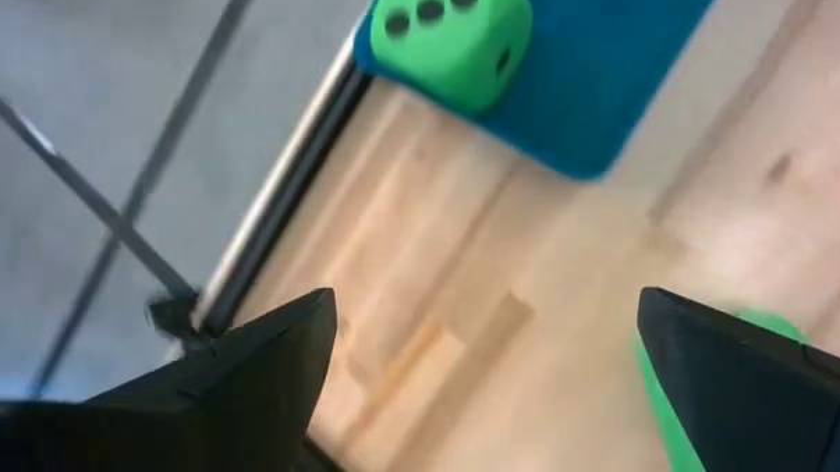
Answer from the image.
side-to-side offset of the blue tray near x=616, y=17 from fingertips
I need it in centimeters. right 10.4 cm
Relative to the gripper's current aim, how far over and up or down is the bright green die in centimeters? left 0.9 cm / up 8.1 cm
How far forward until the jaws are level with the blue tray in centimeters? 24.1 cm
Which direction along the image's vertical axis must the gripper shift to point at the blue tray? up
How deep is the bright green die relative to the fingertips, in the gripper's pointing direction in centimeters? 18.8 cm
